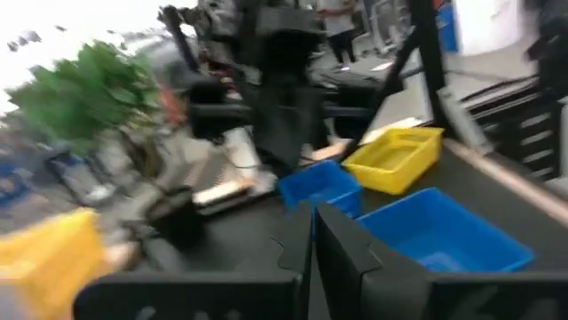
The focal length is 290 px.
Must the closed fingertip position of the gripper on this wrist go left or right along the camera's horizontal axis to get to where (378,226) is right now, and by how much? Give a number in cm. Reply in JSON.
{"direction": "right", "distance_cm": 11.2}

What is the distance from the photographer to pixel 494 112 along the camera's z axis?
593mm

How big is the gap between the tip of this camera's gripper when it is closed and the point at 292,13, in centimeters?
20.1

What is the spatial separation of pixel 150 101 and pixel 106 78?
8.0 centimetres

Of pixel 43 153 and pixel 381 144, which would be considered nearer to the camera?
pixel 381 144

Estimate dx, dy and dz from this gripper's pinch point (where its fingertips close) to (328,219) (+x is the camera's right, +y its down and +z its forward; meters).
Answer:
(0.003, -0.002, -0.023)

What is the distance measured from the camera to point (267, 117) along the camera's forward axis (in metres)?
0.246

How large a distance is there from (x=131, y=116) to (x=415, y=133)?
517 millimetres

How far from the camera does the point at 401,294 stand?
42mm

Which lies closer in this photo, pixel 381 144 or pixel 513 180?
pixel 513 180

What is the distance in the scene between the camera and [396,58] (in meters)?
0.553

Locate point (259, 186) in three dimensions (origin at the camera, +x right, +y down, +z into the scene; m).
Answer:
(-0.063, 0.055, 0.672)

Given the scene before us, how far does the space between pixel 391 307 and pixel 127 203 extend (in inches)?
143.81

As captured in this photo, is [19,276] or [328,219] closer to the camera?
[328,219]

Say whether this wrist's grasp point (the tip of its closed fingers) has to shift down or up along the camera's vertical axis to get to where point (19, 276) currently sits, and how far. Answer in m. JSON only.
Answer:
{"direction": "down", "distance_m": 0.081}

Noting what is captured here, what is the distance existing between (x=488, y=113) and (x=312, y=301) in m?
0.536

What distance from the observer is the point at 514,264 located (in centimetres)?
27.0

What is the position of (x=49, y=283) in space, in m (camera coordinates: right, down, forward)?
(-0.228, 0.116, 0.273)

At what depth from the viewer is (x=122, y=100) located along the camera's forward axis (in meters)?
0.466

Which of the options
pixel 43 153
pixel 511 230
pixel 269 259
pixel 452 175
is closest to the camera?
pixel 269 259

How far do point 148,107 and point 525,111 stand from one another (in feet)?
2.434

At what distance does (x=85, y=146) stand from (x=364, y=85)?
758mm

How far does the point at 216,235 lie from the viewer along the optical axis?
589mm

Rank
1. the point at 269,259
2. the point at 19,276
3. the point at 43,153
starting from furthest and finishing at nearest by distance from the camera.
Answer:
the point at 43,153
the point at 19,276
the point at 269,259

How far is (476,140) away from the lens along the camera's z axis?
1.685 feet

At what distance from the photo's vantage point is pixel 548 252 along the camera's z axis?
12.04 inches

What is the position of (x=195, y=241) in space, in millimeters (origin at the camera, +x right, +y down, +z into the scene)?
(-189, 164, 596)
